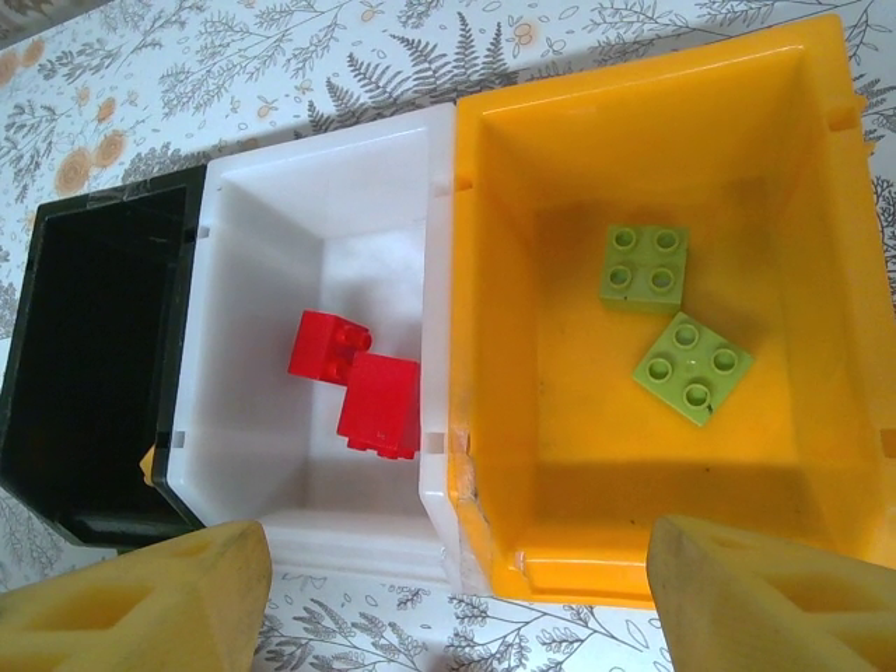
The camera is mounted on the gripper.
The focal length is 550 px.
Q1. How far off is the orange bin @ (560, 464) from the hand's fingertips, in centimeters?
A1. 14.6 centimeters

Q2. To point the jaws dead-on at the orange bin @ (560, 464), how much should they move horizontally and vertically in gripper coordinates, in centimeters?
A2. Right by 4.6 centimeters / down by 7.5 centimeters

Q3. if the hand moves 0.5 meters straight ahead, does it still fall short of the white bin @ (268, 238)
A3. No

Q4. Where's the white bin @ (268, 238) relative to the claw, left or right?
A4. Left

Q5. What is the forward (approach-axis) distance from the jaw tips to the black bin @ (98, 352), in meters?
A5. 0.206 meters

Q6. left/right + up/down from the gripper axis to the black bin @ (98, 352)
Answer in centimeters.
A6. Left by 19.9 centimeters / down by 6.6 centimeters

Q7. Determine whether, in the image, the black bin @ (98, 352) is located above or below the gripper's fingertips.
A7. Above

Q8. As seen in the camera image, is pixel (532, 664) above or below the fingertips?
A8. Below

